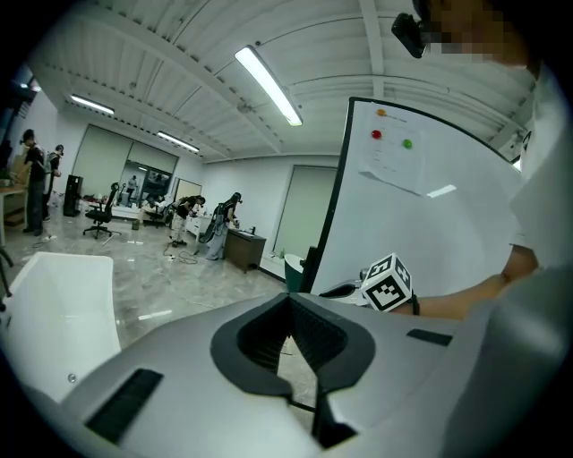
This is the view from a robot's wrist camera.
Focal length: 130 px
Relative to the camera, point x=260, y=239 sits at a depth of 115.3 in.
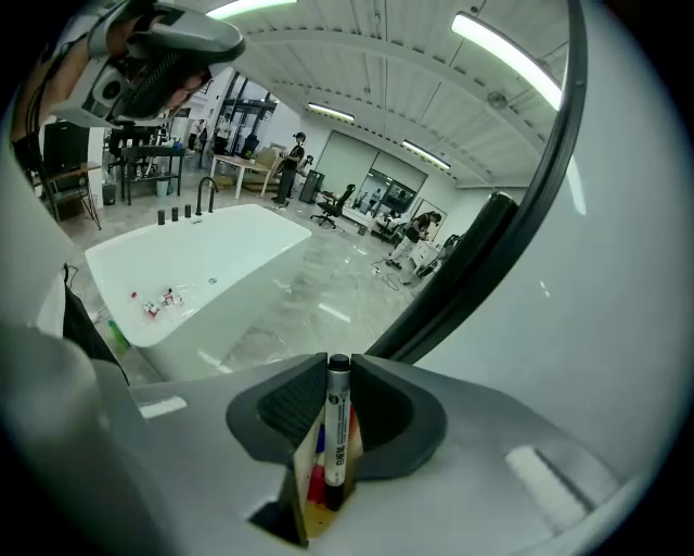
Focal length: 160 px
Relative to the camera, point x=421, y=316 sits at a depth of 4.4 in.
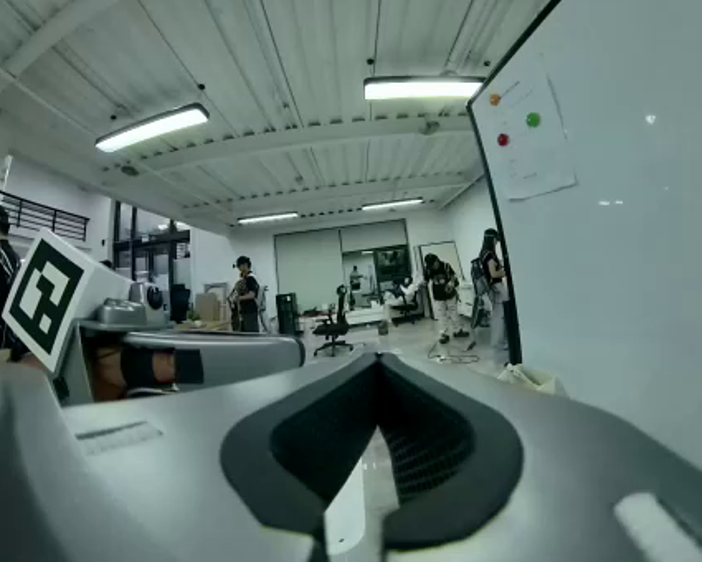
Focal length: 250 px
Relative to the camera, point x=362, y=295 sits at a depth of 198.3 in.
